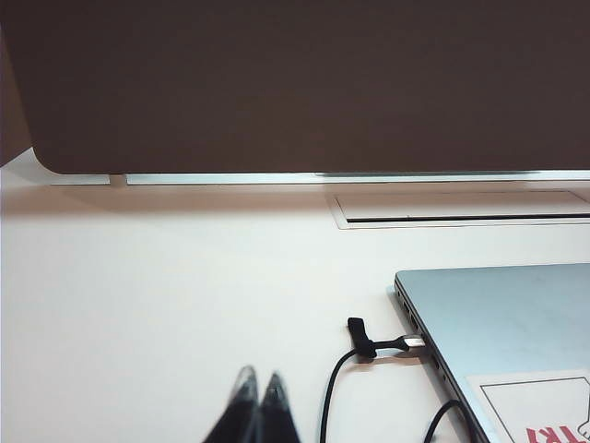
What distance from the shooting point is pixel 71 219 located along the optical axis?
52.7 cm

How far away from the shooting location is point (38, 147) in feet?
1.890

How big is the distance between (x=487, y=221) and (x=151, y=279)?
0.421 m

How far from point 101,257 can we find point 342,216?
0.292 meters

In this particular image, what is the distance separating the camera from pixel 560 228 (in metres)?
0.543

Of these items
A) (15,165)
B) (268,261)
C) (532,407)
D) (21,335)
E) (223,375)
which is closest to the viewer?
(532,407)

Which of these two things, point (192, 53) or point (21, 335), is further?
point (192, 53)

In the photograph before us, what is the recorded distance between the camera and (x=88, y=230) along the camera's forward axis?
19.69 inches

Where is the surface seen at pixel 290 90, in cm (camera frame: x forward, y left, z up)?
(57.1, 1.6, 18.0)

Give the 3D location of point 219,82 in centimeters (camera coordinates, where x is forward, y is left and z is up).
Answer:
(55.6, 11.0, 18.5)

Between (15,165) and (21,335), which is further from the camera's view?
(15,165)

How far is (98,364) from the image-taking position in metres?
0.314

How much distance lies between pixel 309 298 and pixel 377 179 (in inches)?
13.50

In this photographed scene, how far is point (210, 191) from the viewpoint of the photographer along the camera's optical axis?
61.9 cm

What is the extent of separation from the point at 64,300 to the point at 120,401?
0.470 feet

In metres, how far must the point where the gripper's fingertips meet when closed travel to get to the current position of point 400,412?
0.223

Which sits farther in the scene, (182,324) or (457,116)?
(457,116)

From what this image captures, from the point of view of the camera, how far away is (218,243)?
1.582 ft

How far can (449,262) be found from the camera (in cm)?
46.1

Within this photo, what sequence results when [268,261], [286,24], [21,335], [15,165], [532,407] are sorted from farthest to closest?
[15,165], [286,24], [268,261], [21,335], [532,407]

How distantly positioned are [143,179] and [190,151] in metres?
0.095

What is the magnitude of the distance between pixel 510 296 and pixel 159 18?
493 millimetres

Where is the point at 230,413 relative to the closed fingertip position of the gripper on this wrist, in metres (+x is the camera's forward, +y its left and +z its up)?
(0.183, 0.038, -0.089)

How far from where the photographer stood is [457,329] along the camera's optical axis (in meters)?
0.330

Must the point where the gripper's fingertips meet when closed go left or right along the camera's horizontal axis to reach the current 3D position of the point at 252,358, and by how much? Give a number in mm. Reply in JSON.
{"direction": "left", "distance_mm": 30}

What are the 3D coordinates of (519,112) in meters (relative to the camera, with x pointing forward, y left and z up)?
(0.625, -0.322, 0.164)

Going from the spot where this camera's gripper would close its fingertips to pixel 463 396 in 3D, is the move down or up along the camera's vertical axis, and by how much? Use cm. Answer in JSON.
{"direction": "down", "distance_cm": 7.5}
